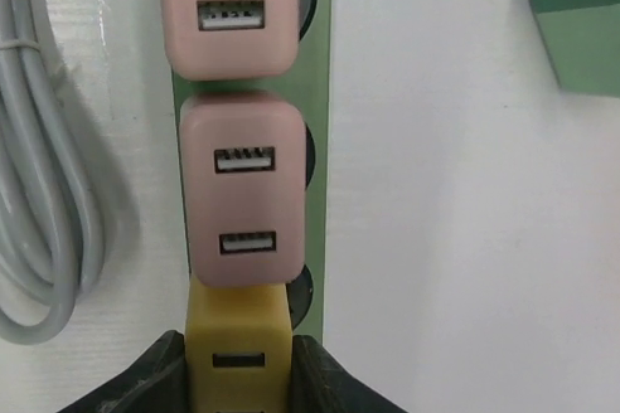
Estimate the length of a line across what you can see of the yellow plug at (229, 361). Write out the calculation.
Real span ≈ 2.5 cm
Opposite edges: (187, 361), (290, 361)
Span in pixels = 290 - 187 = 103 px
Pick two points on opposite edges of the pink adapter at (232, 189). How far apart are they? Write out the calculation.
Real span ≈ 2.5 cm
Opposite edges: (184, 189), (304, 189)
Span in pixels = 304 - 184 = 120 px
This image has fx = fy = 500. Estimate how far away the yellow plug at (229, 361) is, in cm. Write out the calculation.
Distance = focal length * real span / span in pixels = 500 * 2.5 / 103 = 12.1 cm
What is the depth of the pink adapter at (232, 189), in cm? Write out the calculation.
Distance = focal length * real span / span in pixels = 500 * 2.5 / 120 = 10.4 cm
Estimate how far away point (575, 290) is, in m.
0.213
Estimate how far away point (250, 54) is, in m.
0.093
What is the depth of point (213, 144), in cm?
9.9
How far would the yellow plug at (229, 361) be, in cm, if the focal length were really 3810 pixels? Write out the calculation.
Distance = focal length * real span / span in pixels = 3810 * 2.5 / 103 = 92.5 cm
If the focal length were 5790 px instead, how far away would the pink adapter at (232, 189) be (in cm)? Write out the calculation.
Distance = focal length * real span / span in pixels = 5790 * 2.5 / 120 = 120.6 cm
